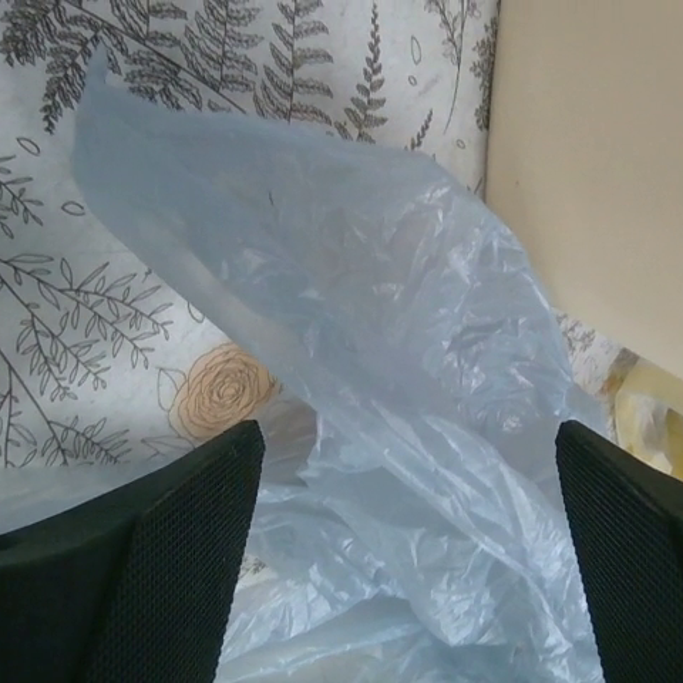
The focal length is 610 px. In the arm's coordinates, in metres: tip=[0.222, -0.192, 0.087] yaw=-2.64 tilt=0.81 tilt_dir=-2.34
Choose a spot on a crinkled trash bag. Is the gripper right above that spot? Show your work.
Crinkled trash bag: pixel (384, 537)
Spot straight below the gripper: (239, 299)
Error right in the picture ~ 0.005 m
Error up in the picture ~ -0.069 m
Picture right, in the arm's axes = (cos(yaw), sin(yaw)) = (cos(-2.64), sin(-2.64)) = (-0.877, -0.481)
Picture up, in the arm's axes = (-sin(yaw), cos(yaw)) = (0.481, -0.877)
Move = error right * picture right + error up * picture up = 0.005 * (-0.877, -0.481) + (-0.069) * (0.481, -0.877) = (-0.038, 0.058) m
Goal = tip + move = (0.222, -0.192) + (-0.038, 0.058) = (0.184, -0.134) m
Length of the move = sqrt((-0.038)**2 + 0.058**2) = 0.069 m
Lined up (within 0.02 m)? 0.069 >= 0.02, so no
